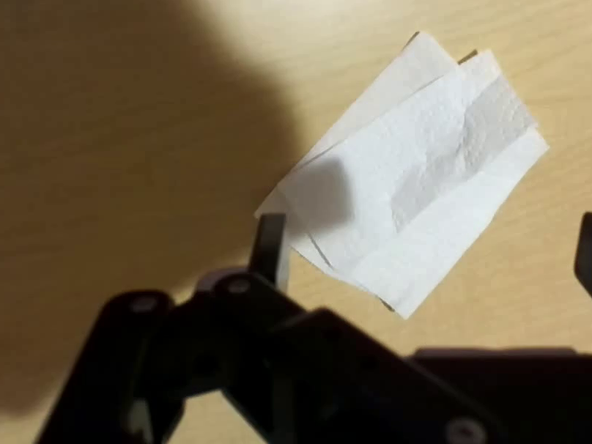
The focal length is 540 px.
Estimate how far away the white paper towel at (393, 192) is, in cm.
33.9
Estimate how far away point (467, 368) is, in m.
0.092
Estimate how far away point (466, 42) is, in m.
0.323
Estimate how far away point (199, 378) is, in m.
0.115
